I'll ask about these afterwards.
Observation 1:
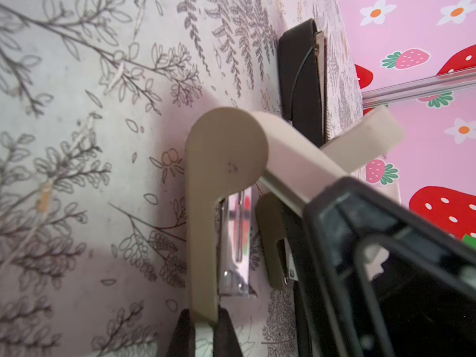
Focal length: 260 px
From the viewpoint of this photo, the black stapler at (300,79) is 7.7 in away.
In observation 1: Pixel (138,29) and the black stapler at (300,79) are 5.4 in apart.
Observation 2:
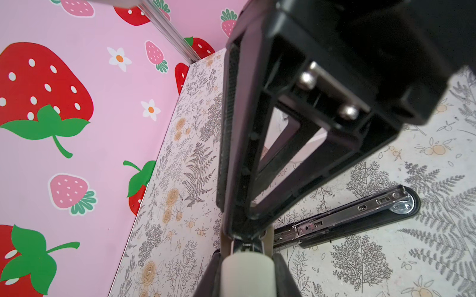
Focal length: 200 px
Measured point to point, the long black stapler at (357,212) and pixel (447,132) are 5.9 in apart.
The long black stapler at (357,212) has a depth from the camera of 9.2 in.
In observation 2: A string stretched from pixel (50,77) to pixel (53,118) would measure 3.2 in.
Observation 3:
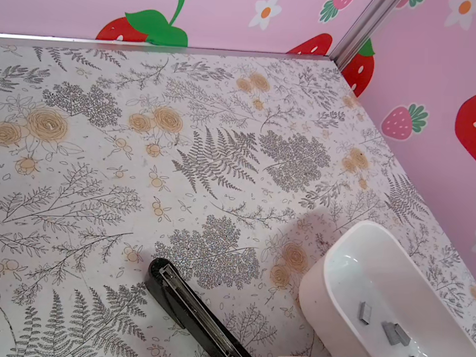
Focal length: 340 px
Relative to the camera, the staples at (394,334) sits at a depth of 17.5 in.
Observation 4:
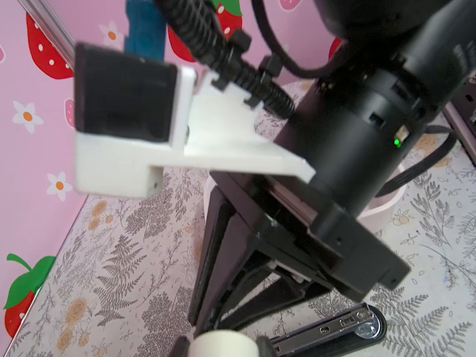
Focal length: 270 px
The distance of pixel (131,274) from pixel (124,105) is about 16.5 in.
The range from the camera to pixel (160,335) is 13.9 in.
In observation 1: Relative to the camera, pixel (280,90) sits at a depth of 8.0 in.
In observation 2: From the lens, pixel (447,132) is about 9.3 in away.
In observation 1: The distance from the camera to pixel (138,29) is 3.4 in.
